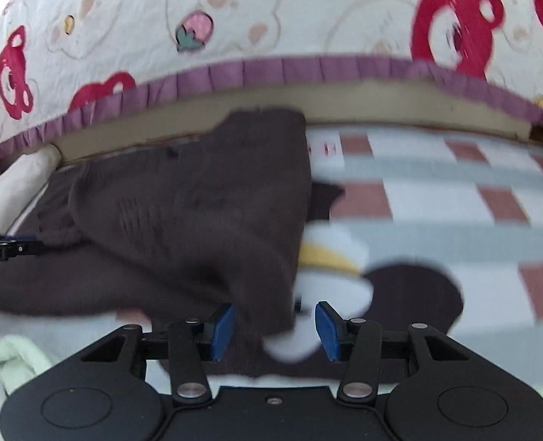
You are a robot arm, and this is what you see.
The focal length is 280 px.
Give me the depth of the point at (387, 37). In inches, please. 12.8 inches.
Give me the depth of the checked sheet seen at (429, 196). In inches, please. 11.4 inches.
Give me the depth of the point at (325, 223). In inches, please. 11.0 inches.
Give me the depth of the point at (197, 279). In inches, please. 8.8 inches.
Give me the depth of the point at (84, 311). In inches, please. 9.1 inches.
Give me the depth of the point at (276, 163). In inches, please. 12.0 inches.
